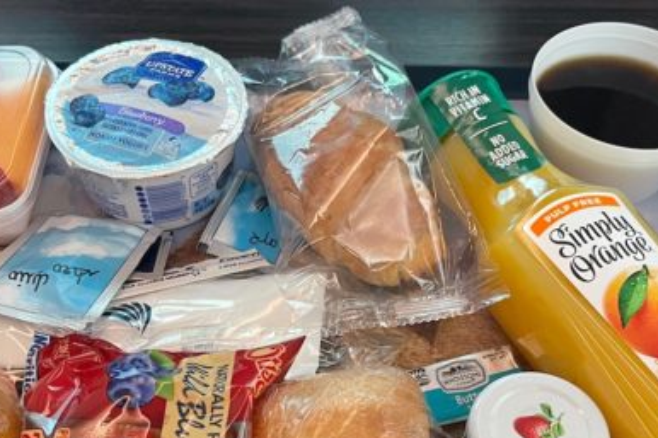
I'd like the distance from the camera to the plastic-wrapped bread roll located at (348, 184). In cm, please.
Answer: Approximately 50.9 centimeters.
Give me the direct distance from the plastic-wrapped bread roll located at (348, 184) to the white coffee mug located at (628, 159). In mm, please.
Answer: Approximately 110 millimeters.
